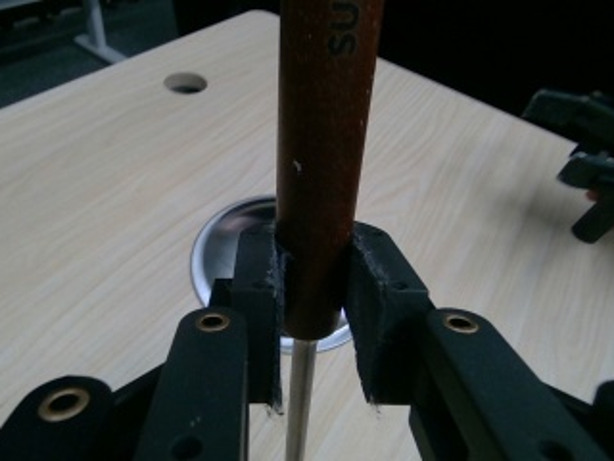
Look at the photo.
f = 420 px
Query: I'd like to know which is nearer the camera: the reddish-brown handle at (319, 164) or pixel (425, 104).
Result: the reddish-brown handle at (319, 164)
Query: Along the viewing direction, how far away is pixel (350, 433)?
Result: ~251 mm
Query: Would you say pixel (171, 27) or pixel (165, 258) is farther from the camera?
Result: pixel (171, 27)
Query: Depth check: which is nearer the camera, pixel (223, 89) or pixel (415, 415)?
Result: pixel (415, 415)
